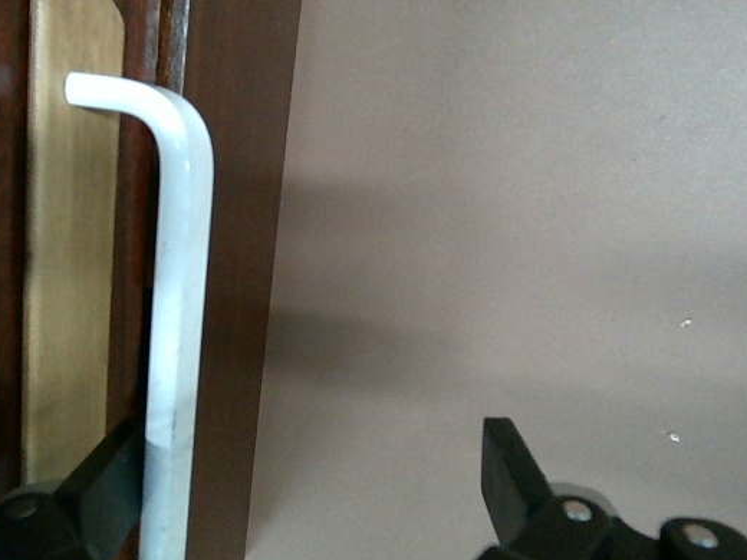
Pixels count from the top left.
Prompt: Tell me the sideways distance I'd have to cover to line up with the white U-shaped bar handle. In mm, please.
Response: left by 29

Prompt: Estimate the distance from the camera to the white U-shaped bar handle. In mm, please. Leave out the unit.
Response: 121

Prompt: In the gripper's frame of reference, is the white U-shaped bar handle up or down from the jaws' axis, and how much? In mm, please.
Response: up by 90

